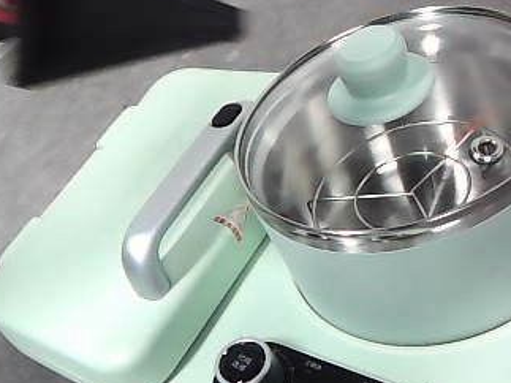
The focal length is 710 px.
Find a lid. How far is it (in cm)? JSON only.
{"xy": [412, 125], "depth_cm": 34.1}
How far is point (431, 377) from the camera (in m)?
0.349
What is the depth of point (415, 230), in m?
0.301
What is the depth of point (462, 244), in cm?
30.6
